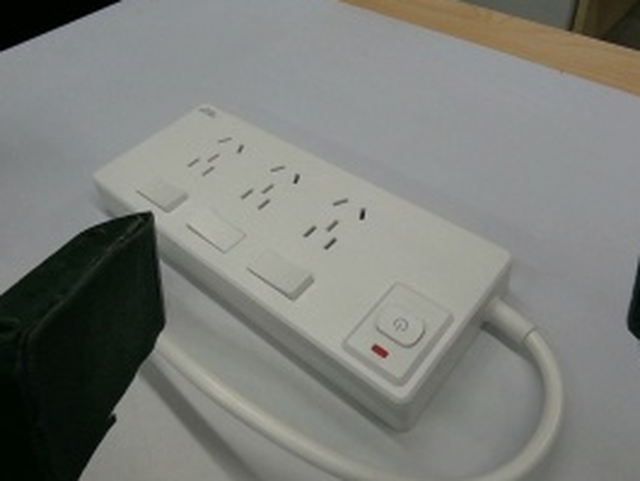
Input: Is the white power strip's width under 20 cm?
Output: yes
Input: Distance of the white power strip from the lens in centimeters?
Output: 22.4 cm
